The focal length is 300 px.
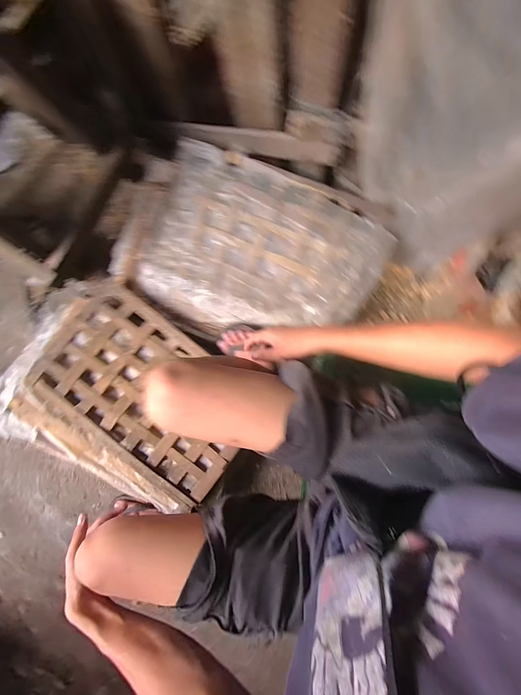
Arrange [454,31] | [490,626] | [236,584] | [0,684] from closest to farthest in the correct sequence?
[490,626] → [236,584] → [454,31] → [0,684]

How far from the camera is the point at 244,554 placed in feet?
1.157

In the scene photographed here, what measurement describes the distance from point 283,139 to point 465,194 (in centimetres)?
39.0

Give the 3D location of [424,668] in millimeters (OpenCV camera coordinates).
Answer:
(96, 188, 161)

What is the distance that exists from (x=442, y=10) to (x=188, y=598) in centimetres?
77.9

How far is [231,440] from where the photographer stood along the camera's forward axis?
1.206 feet

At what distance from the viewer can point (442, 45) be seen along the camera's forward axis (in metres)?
0.426

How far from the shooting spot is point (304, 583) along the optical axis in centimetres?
34.2

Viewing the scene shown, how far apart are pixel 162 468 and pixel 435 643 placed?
629mm

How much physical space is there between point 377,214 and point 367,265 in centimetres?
12.2

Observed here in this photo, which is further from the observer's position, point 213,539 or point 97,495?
point 97,495

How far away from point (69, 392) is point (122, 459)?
0.677 feet

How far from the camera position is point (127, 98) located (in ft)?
2.452

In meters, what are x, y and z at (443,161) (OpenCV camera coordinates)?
(0.332, -0.334, 0.564)

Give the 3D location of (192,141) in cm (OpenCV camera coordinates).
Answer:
(-15.6, -46.5, 71.3)

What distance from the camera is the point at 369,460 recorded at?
12.10 inches

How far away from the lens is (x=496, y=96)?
1.490 ft

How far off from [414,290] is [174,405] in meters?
0.738

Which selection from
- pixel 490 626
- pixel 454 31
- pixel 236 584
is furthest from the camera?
pixel 454 31

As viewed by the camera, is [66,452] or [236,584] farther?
[66,452]

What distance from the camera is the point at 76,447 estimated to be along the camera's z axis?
723mm

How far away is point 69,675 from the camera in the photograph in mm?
740

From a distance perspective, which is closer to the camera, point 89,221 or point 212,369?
point 212,369
